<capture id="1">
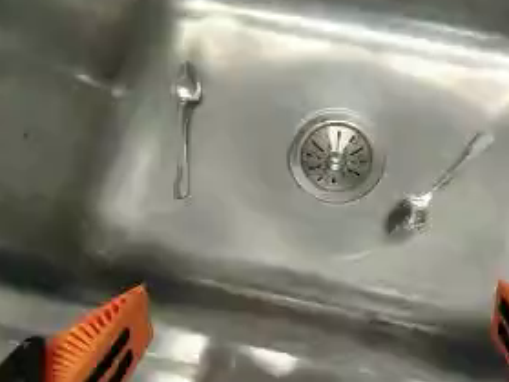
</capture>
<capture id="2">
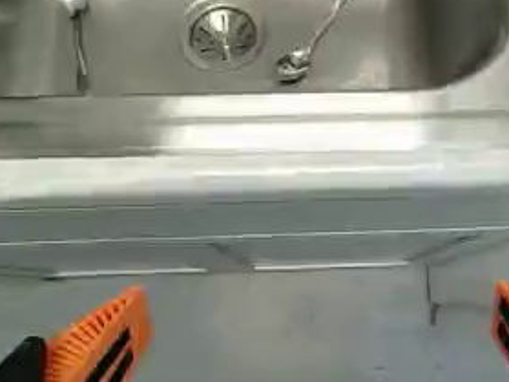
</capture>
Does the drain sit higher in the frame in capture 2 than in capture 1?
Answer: Yes
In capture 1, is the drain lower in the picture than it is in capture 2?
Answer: Yes
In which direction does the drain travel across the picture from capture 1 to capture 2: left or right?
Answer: Left
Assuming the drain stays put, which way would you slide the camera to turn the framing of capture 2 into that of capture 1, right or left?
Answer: Left
